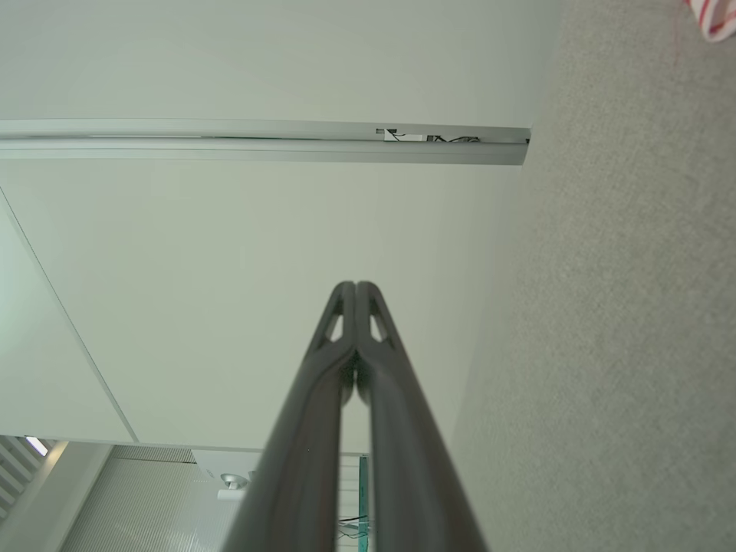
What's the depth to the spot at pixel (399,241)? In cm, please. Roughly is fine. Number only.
78
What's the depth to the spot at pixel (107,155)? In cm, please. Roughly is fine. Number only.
69
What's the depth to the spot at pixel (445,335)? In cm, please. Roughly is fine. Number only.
92
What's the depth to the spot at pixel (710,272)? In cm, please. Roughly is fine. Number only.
16
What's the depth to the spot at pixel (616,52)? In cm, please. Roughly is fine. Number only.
22
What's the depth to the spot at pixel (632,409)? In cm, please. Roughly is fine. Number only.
20
